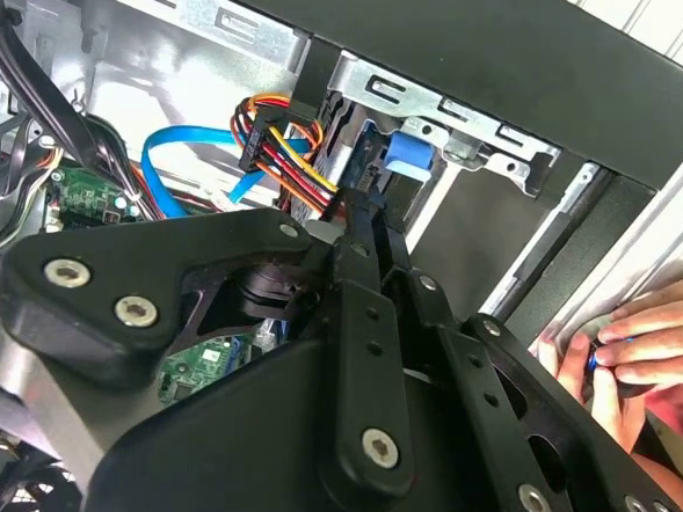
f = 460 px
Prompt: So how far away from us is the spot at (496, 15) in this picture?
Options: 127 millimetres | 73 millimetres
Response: 127 millimetres

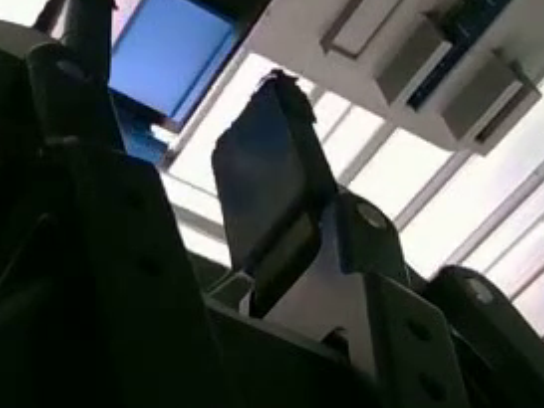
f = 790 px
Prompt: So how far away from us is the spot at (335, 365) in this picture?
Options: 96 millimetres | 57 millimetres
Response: 96 millimetres

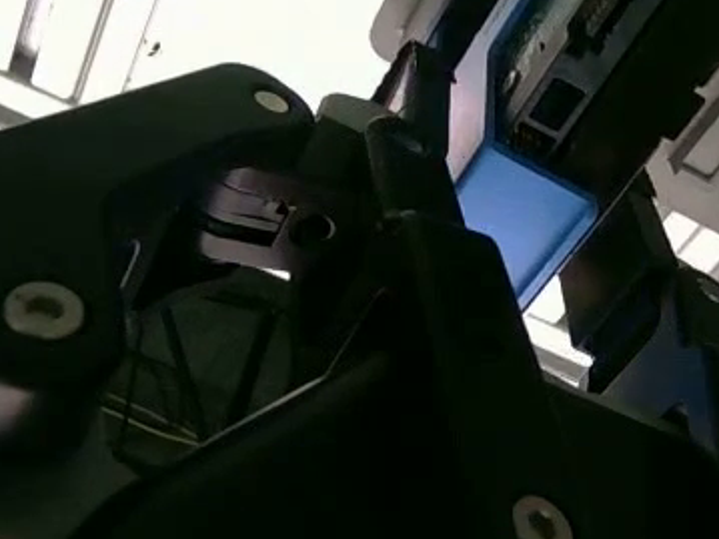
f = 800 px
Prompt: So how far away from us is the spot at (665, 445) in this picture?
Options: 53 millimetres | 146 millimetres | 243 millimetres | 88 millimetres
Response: 88 millimetres

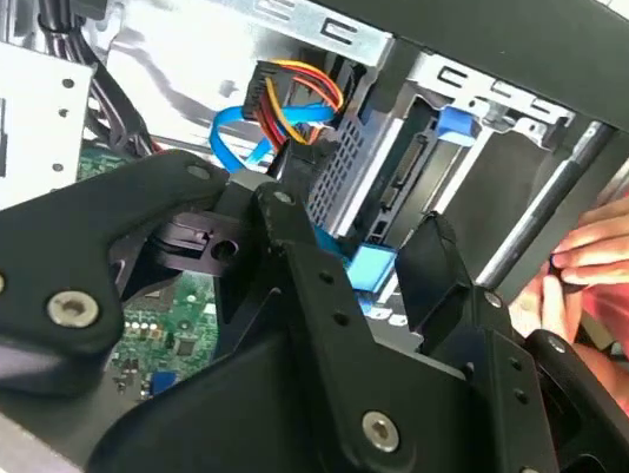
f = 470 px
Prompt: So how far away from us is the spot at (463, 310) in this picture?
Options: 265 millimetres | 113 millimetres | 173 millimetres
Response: 113 millimetres

